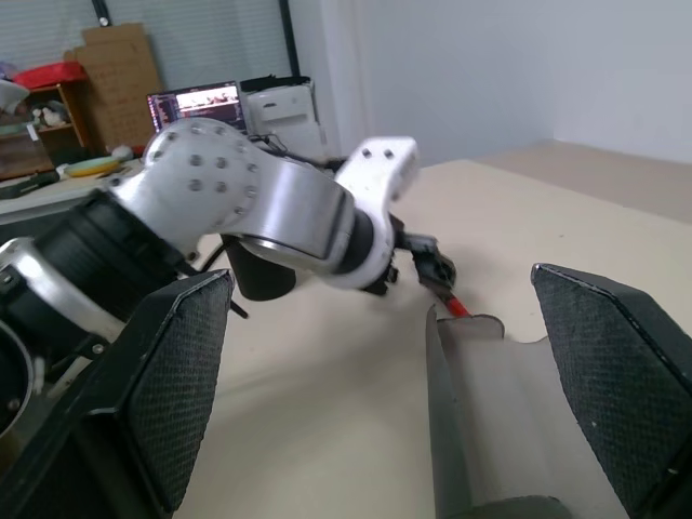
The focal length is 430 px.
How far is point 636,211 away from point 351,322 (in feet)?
1.179

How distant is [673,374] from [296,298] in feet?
1.192

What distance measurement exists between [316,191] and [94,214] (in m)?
0.107

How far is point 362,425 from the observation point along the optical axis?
0.259 meters

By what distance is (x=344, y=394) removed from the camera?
0.284 meters

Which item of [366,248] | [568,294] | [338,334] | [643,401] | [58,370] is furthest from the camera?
[338,334]

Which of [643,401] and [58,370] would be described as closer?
[643,401]

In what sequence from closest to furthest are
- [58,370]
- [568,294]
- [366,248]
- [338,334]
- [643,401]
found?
1. [643,401]
2. [568,294]
3. [58,370]
4. [366,248]
5. [338,334]

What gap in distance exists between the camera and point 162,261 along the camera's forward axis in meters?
0.207

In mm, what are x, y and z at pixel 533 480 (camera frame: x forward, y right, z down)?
(206, 95, 110)

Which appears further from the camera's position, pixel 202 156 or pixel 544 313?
pixel 202 156

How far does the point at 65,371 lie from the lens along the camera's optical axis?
0.198 m

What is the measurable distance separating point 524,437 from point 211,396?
0.677 feet

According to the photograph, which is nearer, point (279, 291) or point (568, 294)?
point (568, 294)

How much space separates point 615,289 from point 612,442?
0.086 feet

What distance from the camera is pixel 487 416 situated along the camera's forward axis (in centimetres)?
24.4

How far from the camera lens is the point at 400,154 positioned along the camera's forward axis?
0.287 m

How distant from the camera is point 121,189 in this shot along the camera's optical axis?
20.3 centimetres

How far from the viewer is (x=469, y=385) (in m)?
0.263

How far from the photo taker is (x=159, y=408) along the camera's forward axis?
64 mm

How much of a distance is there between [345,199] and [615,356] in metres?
0.183

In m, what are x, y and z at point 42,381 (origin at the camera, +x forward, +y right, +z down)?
(0.193, -0.137, 0.057)

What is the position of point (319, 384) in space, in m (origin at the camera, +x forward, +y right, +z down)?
(0.297, -0.015, 0.088)
